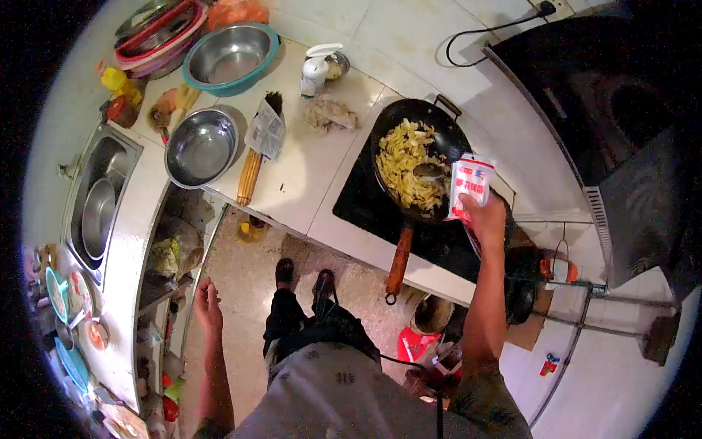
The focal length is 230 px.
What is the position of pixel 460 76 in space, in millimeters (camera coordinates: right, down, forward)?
(286, -456, 520)

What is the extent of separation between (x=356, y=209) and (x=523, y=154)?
0.724 metres

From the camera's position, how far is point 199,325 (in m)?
0.366

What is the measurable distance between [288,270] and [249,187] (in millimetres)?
910

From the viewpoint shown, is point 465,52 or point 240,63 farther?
point 240,63

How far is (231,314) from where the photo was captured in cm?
123.7

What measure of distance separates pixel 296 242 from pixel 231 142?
89.2 centimetres

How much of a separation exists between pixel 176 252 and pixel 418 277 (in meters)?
1.027

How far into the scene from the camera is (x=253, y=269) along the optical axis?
1223 mm

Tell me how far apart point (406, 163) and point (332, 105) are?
288 mm

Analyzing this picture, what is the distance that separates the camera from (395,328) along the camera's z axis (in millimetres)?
1586

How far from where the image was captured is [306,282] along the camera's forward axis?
1370mm

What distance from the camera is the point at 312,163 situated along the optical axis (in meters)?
0.616

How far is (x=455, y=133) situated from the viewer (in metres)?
0.622

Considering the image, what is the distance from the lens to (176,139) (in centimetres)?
44.1

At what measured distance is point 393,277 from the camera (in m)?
0.469

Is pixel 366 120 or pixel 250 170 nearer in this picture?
pixel 250 170

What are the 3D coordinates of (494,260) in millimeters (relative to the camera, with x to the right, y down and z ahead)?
(220, 56, 336)

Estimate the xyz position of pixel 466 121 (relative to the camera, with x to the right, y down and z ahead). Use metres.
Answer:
(0.364, -0.384, 0.690)

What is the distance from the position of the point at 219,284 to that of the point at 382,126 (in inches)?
51.96
